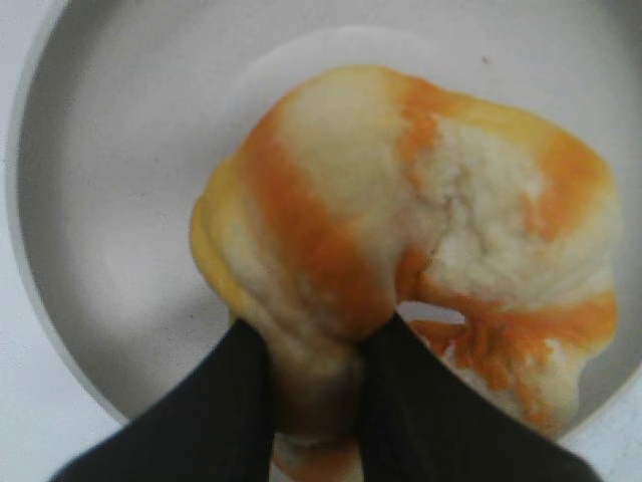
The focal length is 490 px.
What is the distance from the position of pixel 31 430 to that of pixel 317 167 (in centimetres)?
18.0

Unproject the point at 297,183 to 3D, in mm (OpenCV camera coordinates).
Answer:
(-4, -7, 84)

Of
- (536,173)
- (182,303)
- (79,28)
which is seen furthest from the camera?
(182,303)

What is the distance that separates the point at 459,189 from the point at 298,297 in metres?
0.033

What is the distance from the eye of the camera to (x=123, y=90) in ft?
0.504

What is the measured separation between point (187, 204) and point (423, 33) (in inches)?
3.63

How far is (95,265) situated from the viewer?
16.1cm

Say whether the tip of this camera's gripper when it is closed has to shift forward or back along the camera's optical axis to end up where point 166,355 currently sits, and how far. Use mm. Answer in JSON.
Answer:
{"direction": "forward", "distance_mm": 45}

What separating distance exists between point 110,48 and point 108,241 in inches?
2.38

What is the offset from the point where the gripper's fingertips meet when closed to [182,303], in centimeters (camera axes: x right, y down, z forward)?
(-4.7, 0.2, 4.8)

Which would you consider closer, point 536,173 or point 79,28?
point 536,173

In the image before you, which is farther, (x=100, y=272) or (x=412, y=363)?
(x=100, y=272)

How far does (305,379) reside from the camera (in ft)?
0.294

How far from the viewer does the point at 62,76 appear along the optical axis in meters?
0.148

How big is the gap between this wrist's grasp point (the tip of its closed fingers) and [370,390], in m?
0.032

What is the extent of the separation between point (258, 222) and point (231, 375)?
0.085 feet

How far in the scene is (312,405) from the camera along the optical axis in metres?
0.093

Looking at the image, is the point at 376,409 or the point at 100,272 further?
the point at 100,272

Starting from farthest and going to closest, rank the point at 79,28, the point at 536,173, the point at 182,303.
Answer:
1. the point at 182,303
2. the point at 79,28
3. the point at 536,173

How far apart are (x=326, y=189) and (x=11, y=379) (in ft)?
0.549

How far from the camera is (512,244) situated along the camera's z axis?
0.280 ft

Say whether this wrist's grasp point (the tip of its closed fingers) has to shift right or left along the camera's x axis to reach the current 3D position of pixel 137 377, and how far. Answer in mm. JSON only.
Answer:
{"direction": "left", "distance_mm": 59}

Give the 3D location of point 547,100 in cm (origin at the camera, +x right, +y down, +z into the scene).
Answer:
(6.8, -3.7, 15.0)

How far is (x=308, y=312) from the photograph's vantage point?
8.6cm

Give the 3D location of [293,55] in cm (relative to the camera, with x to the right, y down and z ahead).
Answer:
(-0.9, -5.1, 15.1)

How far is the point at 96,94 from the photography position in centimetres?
15.3

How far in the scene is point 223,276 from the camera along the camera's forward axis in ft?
0.303
